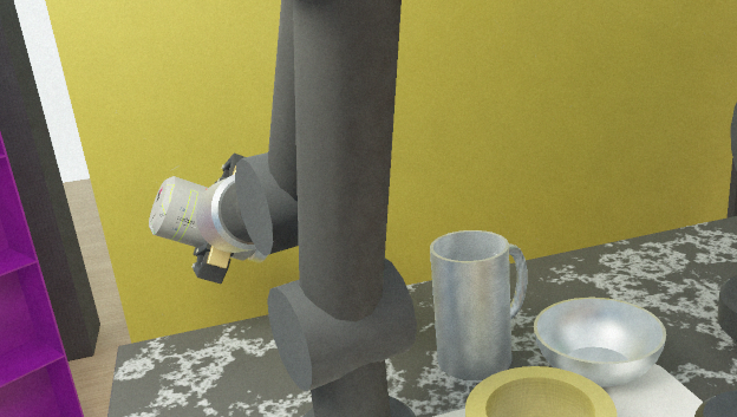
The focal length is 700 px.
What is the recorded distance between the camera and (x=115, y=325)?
108.01 inches

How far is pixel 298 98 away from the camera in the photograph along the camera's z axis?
375 millimetres

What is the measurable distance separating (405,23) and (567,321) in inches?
16.21

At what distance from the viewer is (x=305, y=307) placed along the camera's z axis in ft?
1.443

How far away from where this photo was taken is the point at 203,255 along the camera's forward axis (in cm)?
69.6

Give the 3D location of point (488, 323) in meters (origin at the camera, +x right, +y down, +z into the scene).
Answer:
(0.102, 0.098, 0.592)

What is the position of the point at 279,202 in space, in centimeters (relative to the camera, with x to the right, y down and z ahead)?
(-6.0, -0.4, 47.4)

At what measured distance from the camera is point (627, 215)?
1.015m

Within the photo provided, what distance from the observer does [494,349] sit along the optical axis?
0.603 metres

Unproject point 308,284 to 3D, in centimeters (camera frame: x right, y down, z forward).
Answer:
(-3.7, 4.7, 43.8)

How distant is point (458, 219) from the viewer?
947 millimetres

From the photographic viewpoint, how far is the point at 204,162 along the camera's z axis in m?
0.838

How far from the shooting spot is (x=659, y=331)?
0.581 meters

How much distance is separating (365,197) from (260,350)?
35.1 centimetres
